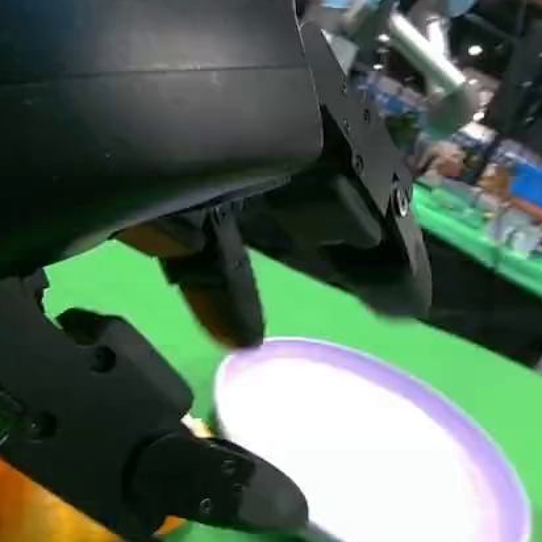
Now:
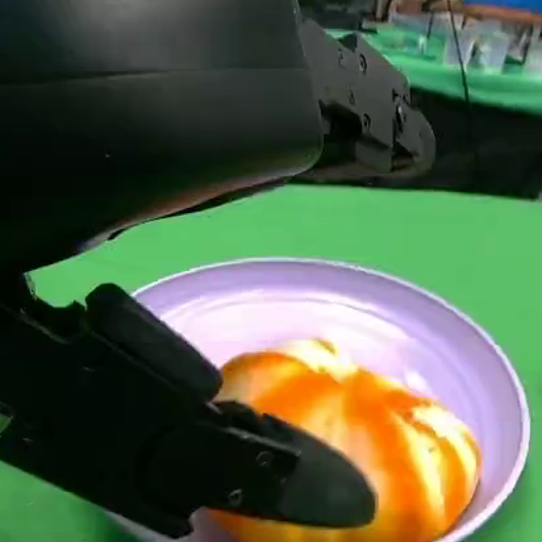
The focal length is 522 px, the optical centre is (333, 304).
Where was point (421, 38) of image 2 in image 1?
[468, 209]
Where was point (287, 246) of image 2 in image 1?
[346, 343]
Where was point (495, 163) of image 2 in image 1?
[502, 330]
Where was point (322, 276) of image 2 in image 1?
[384, 376]
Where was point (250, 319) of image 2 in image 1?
[325, 389]
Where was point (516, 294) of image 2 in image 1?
[516, 440]
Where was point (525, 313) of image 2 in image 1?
[522, 457]
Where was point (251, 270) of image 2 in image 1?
[334, 353]
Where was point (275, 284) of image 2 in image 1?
[347, 370]
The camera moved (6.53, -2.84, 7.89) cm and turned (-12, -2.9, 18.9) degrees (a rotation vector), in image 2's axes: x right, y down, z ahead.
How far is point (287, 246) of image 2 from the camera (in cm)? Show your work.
Same point in image 1: (346, 343)
Lens distortion: small
With the camera's turn undone = (346, 343) rotated by (12, 2.9, -18.9) degrees = (366, 224)
Parallax in x = 366 - 287 = 79 px
Pixels from centre = 366 - 333 = 33 px
Depth = (focal length * move right - pixels from centre * move ahead) / parallax = (522 * 6.53 - 33 * 7.89) / 79 = (3408.66 - 260.37) / 79 = 3148.29 / 79 = 39.9 cm
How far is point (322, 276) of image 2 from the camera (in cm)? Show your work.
Same point in image 1: (384, 376)
Lens distortion: small
With the camera's turn undone = (384, 376) rotated by (12, 2.9, -18.9) degrees = (413, 243)
Parallax in x = 413 - 322 = 91 px
Pixels from centre = 413 - 333 = 80 px
Depth = (focal length * move right - pixels from centre * move ahead) / parallax = (522 * 6.53 - 80 * 7.89) / 91 = (3408.66 - 631.2) / 91 = 2777.46 / 91 = 30.5 cm
